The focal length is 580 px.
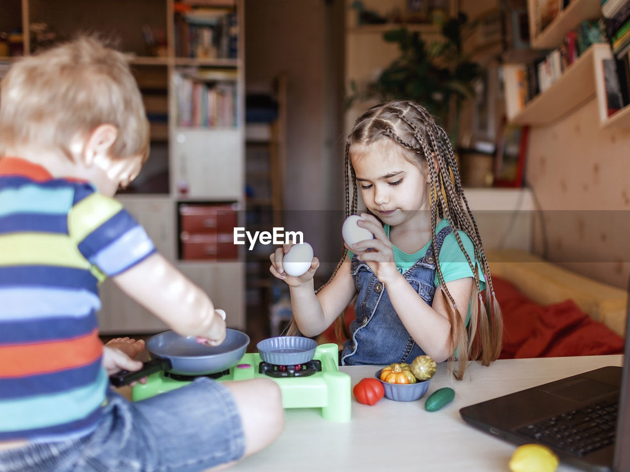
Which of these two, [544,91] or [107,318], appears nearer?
[544,91]

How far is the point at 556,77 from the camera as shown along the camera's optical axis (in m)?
2.21

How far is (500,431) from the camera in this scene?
0.74m

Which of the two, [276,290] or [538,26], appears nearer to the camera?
[538,26]

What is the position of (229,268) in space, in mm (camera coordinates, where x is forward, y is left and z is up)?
(3386, 498, -191)

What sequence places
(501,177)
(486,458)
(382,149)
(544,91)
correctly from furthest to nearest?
(501,177) → (544,91) → (382,149) → (486,458)

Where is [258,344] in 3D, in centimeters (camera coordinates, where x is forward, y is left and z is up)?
(87, 8, -16)

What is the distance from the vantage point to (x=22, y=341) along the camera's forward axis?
0.54 meters

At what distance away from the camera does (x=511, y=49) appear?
253 cm

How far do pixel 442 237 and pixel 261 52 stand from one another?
4.04 metres

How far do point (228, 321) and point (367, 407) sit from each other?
2.60 meters

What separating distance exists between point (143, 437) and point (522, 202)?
8.09ft

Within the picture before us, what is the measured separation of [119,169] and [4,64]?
2.30 m

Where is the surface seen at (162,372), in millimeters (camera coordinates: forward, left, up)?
(815, 214, -192)

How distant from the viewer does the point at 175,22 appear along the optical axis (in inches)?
128

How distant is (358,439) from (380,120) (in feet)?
2.00

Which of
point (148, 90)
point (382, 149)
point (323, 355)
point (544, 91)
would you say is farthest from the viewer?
point (148, 90)

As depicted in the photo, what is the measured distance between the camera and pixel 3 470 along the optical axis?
552mm

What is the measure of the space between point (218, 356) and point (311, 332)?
42 centimetres

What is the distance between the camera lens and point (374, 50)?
3956mm

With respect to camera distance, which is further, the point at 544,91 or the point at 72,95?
the point at 544,91

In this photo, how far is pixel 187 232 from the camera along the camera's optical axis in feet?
10.9

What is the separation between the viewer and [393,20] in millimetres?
3942
